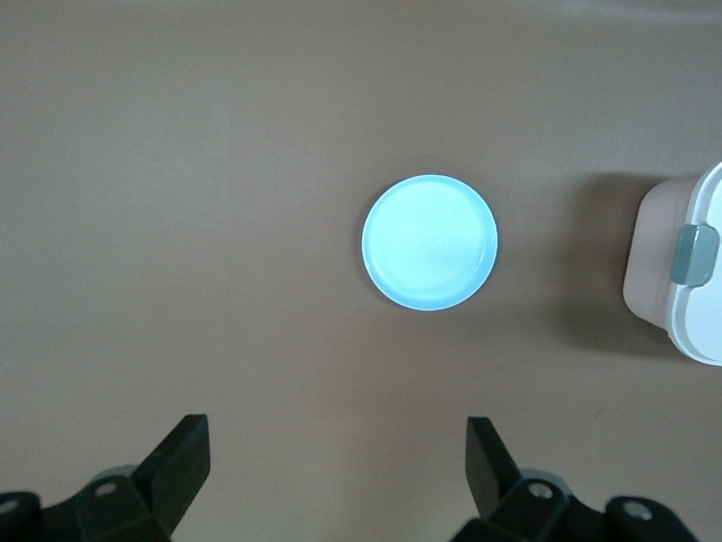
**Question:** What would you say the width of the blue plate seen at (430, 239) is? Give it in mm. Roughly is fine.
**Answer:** ~186 mm

